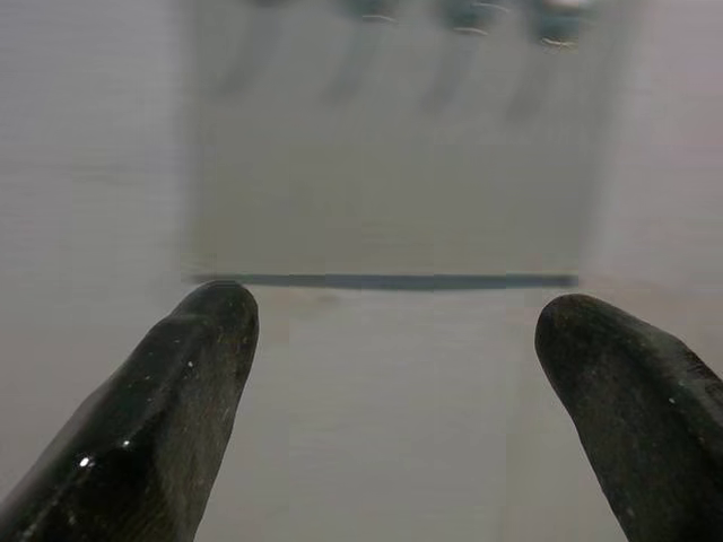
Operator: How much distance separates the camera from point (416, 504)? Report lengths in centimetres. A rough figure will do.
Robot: The depth is 43 centimetres.
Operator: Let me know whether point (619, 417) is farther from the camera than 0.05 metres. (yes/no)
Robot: yes
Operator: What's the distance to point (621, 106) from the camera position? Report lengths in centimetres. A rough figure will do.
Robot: About 39 centimetres from the camera.
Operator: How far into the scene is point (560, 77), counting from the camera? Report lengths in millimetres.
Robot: It's about 365 millimetres away.
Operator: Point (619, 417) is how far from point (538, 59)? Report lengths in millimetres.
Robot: 350 millimetres
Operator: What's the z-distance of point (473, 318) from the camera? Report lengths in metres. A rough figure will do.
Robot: That's 0.40 metres.
